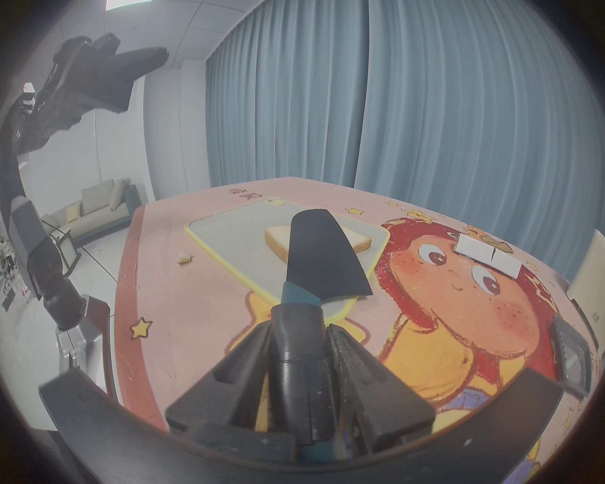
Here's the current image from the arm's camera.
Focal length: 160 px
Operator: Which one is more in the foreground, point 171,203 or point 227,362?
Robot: point 227,362
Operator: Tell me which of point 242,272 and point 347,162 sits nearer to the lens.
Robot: point 242,272
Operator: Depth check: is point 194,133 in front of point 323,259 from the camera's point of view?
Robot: no
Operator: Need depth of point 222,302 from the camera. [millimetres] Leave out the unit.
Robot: 115
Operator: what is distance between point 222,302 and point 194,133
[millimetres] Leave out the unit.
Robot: 3402
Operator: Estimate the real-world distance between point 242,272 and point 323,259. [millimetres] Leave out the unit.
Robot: 74
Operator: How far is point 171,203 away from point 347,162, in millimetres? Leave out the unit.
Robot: 964
